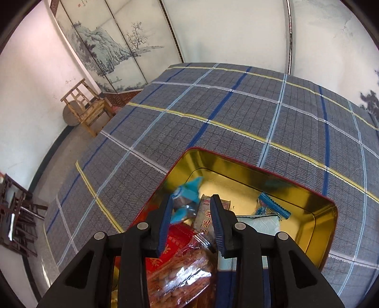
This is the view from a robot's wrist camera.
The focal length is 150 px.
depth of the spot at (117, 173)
23.0 cm
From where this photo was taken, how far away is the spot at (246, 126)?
21.6 cm
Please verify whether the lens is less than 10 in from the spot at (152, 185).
Yes
